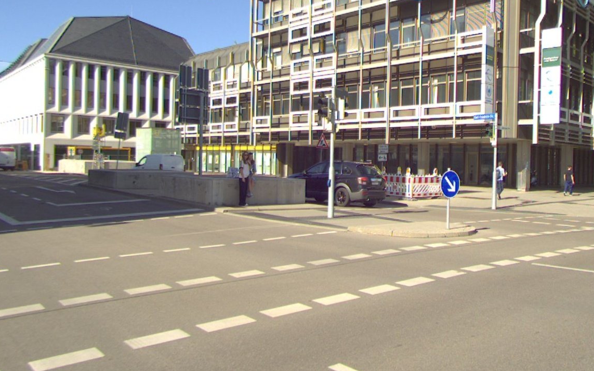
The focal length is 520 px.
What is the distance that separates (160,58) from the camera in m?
70.0

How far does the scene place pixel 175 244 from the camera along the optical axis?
9.49 meters

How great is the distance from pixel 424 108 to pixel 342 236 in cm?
2344

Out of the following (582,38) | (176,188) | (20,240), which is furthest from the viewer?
(582,38)

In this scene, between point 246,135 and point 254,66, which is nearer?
point 254,66

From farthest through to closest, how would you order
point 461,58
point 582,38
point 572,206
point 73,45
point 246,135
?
point 73,45 → point 246,135 → point 582,38 → point 461,58 → point 572,206

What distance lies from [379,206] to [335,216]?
5.51 meters

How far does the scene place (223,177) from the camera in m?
16.2

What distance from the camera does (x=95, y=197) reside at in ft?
63.4

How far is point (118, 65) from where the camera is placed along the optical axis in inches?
2589

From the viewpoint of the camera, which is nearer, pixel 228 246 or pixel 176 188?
pixel 228 246

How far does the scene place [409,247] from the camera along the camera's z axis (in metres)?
9.10

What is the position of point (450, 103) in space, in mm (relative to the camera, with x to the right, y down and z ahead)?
(9289, -4784, 30465)

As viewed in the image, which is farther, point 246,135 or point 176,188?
point 246,135

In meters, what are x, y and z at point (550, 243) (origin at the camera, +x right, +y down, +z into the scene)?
(4.89, 1.08, 9.74)

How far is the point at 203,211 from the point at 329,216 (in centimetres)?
359

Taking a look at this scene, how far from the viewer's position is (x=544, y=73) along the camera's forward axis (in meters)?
27.9

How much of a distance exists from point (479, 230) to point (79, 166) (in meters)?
41.9

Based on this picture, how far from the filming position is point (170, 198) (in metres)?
17.6

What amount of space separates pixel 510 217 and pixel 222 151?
42662mm

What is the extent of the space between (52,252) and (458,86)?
26305 millimetres

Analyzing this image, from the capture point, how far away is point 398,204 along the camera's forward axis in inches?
819

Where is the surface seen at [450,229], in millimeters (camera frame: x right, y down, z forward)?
(3280, 910, 10907)
